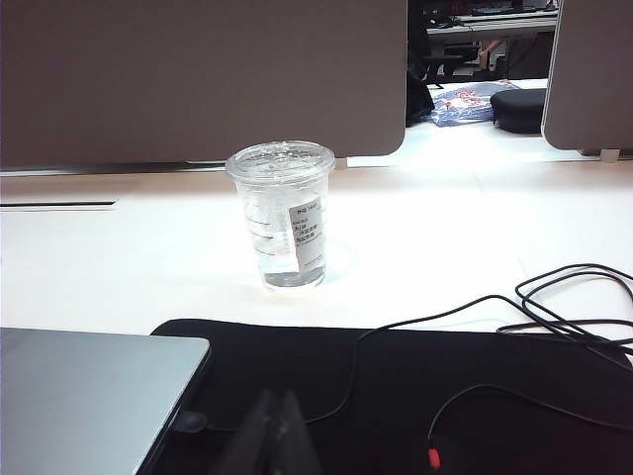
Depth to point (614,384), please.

~29.5 cm

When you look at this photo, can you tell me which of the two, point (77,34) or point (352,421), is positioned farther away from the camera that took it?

point (77,34)

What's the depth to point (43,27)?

~66.6 cm

